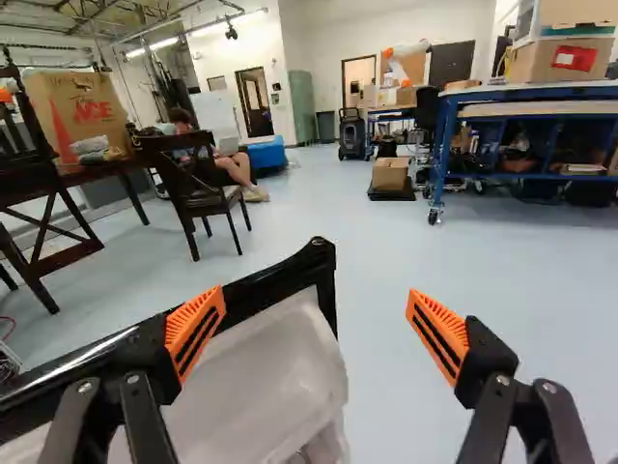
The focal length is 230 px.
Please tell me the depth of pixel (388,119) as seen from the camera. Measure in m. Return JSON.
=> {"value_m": 4.27}
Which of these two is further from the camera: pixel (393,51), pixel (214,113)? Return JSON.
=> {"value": "pixel (214,113)"}
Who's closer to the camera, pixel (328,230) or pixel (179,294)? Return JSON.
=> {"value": "pixel (179,294)"}
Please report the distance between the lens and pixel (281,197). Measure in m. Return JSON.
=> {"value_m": 3.01}
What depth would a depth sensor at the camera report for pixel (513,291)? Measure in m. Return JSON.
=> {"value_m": 1.26}
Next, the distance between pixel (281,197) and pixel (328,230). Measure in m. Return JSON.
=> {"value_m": 1.19}
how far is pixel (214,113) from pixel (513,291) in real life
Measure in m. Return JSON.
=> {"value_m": 6.67}
